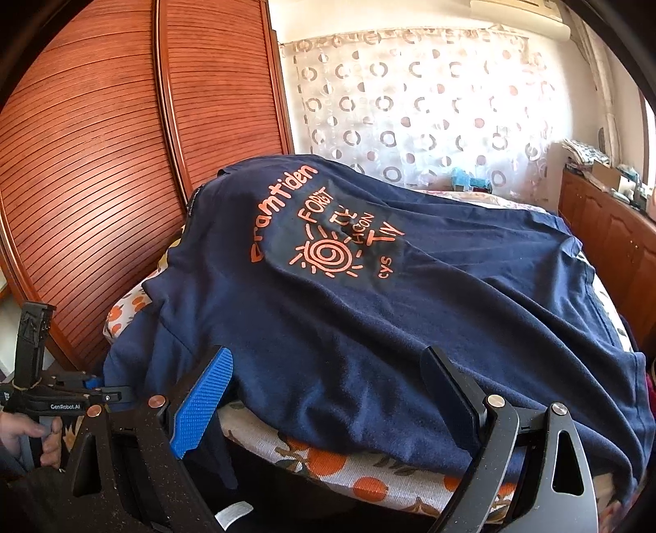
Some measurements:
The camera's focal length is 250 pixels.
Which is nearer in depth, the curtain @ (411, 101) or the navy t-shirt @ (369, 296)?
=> the navy t-shirt
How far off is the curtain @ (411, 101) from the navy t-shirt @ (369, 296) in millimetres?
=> 2020 mm or so.
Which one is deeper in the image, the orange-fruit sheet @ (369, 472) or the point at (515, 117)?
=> The point at (515, 117) is the more distant one.
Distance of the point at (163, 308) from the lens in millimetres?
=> Somewhere near 259 mm.
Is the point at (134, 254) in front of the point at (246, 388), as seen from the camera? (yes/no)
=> No.
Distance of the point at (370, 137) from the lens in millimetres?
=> It's 1909 mm away.
